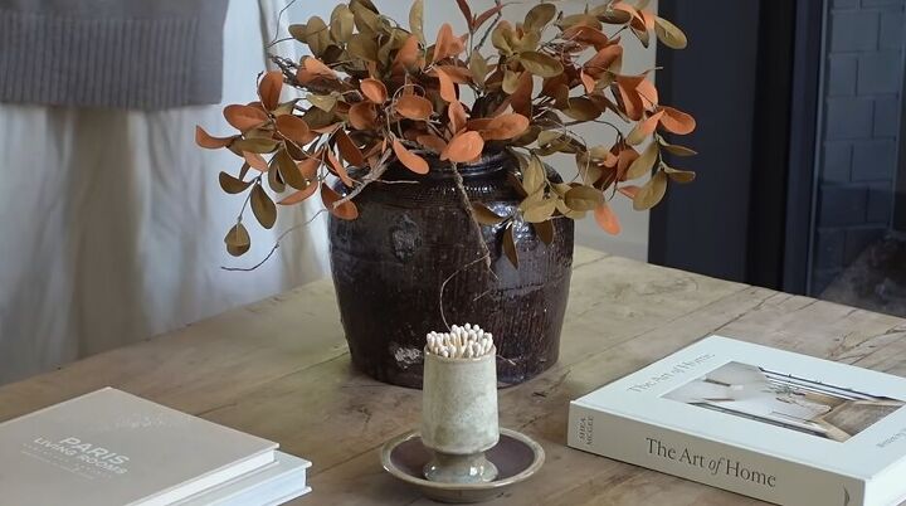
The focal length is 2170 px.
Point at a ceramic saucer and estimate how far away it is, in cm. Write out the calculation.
Pixel: (501, 456)
Edge pixels: (384, 467), (542, 463)
Span in the image = √((542 - 384)² + (467 - 463)²) = 158 px
Actual span ≈ 13.1 cm
Distance from the camera = focal length × actual span / span in the image = 2170 × 13.1 / 158 = 179.9 cm
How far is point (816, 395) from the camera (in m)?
1.911
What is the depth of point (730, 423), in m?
1.832
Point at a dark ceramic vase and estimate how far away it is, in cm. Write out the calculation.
Pixel: (436, 253)
Edge pixels: (330, 256), (566, 291)
Span in the image = √((566 - 330)² + (291 - 256)²) = 239 px
Actual span ≈ 21.6 cm
Distance from the camera = focal length × actual span / span in the image = 2170 × 21.6 / 239 = 196.1 cm
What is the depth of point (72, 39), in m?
2.561
